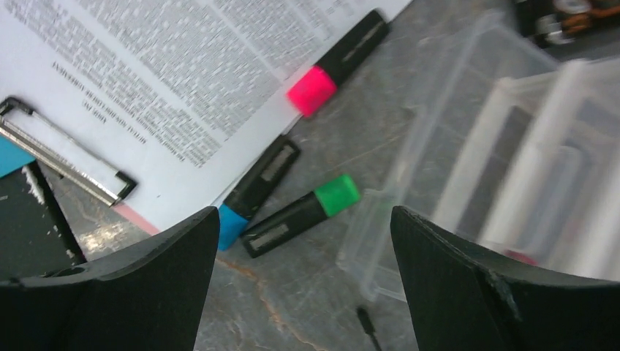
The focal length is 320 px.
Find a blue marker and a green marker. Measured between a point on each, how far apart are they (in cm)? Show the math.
Blue marker: at (244, 201), depth ~ 25.0 cm
Green marker: at (317, 206), depth ~ 26.6 cm
Offset in the image plane ~ 5.8 cm
Depth offset = 26.6 - 25.0 = 1.6 cm
Distance = sqrt(offset in the image plane**2 + depth offset**2) = sqrt(5.8**2 + 1.6**2) = 6.0 cm
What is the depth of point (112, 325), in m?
0.07
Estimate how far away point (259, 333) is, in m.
0.28
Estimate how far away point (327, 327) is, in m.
0.30
